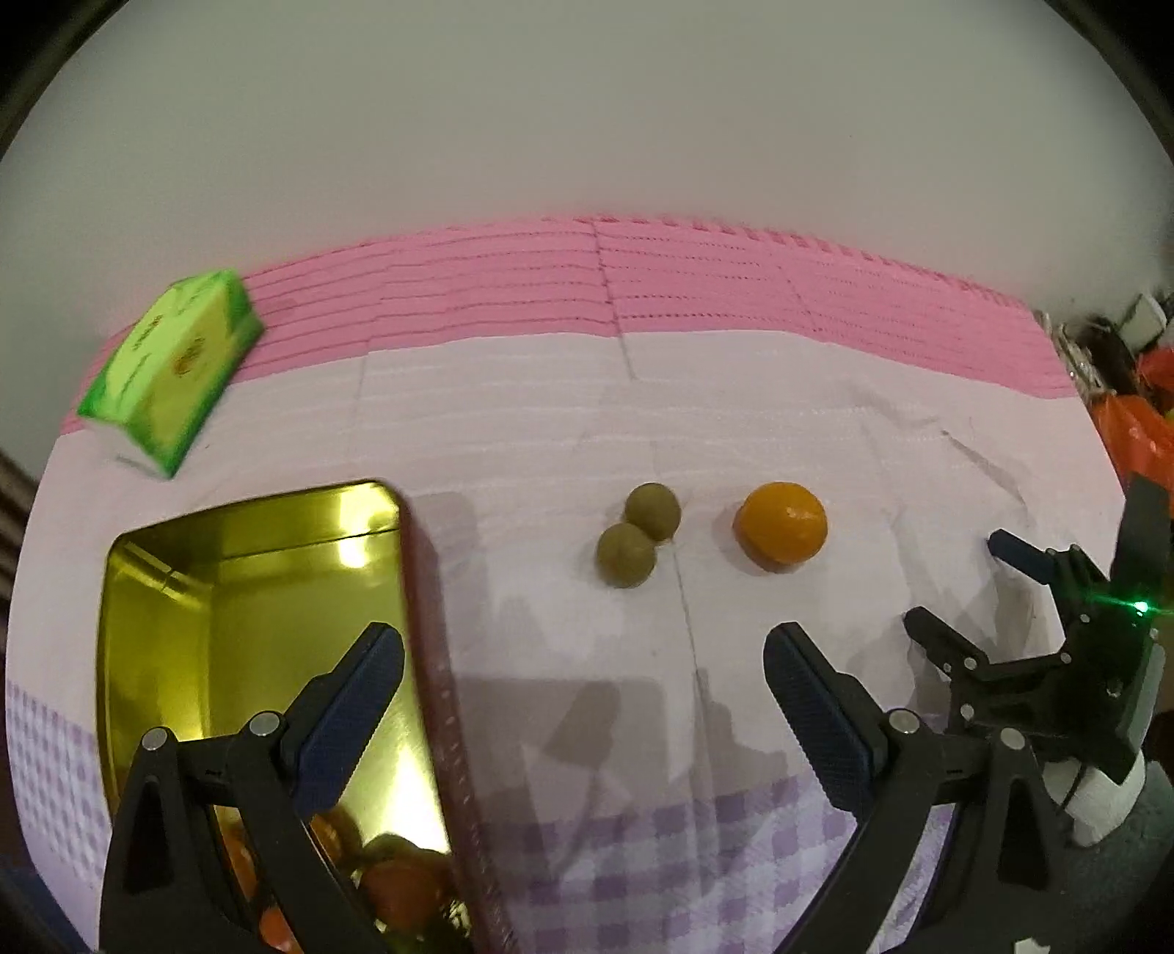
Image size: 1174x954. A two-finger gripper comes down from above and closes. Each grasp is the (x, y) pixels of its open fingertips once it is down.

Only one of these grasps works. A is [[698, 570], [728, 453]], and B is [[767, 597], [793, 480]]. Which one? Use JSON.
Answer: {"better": "B", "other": "misses"}

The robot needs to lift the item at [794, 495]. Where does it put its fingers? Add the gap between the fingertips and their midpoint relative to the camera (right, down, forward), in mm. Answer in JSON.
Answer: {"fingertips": [[757, 600], [790, 474]], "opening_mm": 68, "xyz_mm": [87, 14, 192]}

